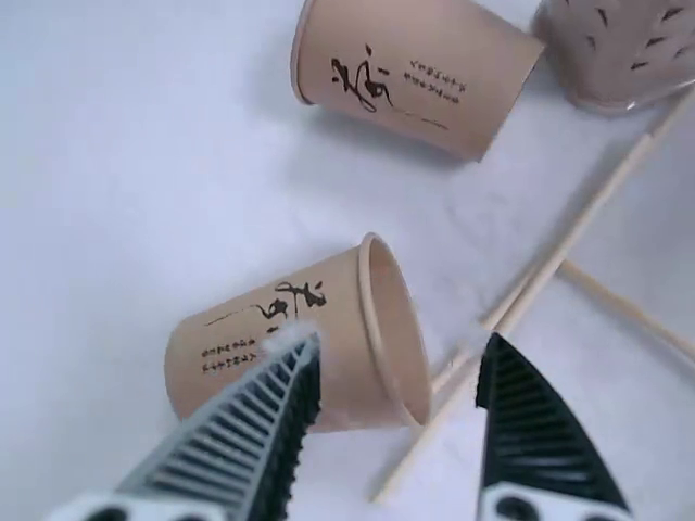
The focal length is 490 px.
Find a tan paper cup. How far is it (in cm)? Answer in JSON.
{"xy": [436, 71], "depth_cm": 18.2}
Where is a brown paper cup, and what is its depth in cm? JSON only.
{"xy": [353, 293], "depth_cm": 15.0}
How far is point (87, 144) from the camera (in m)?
0.280
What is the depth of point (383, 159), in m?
0.239
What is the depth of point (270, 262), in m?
0.239
